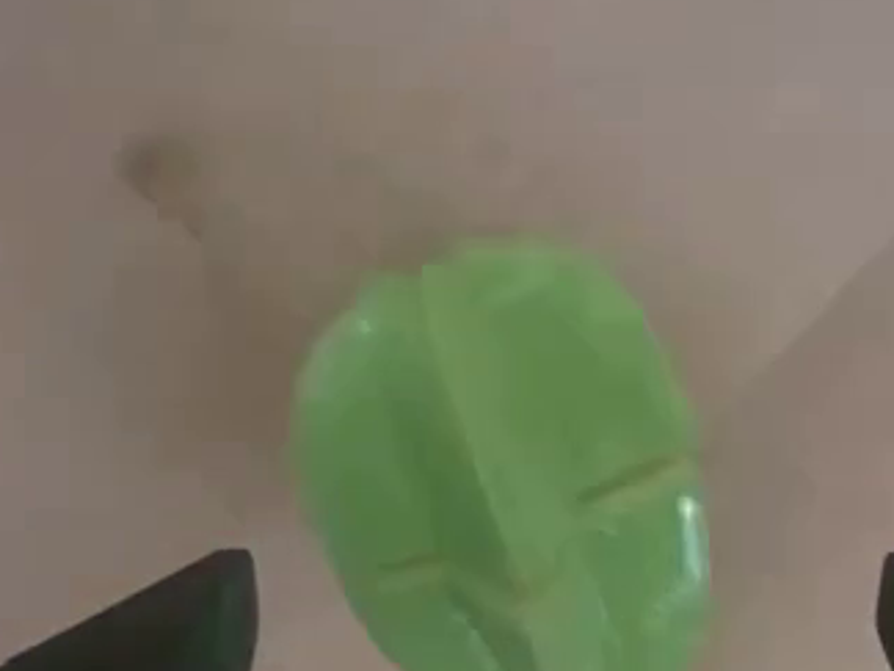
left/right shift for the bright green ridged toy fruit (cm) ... left: 0.7
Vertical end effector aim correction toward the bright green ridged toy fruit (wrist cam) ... up
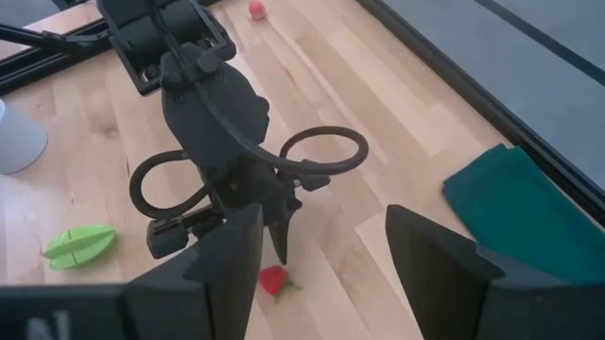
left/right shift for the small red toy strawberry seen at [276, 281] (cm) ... left: 4.1
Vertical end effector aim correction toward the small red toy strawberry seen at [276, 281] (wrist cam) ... down
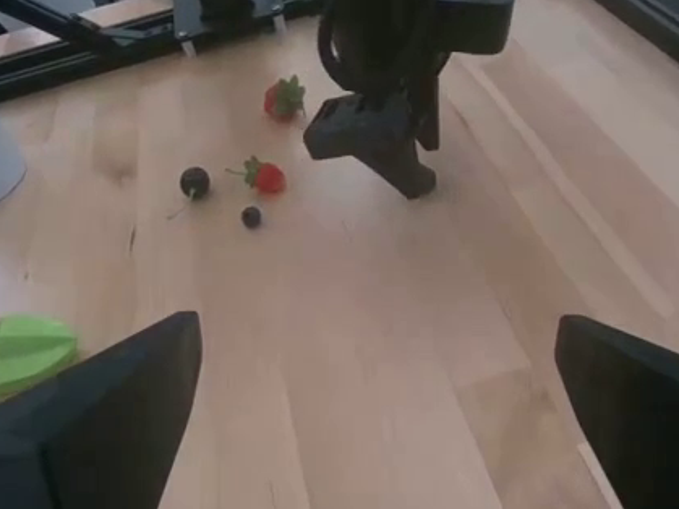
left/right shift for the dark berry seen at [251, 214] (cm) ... left: 7.1
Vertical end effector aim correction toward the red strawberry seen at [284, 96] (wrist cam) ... up
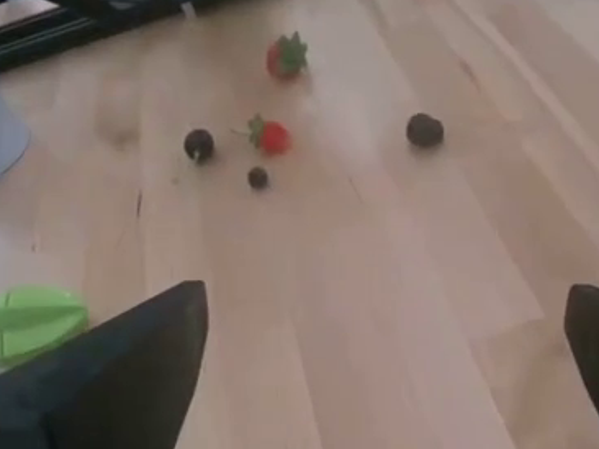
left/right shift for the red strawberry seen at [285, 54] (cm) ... left: 5.9
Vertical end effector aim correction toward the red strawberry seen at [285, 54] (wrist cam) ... up
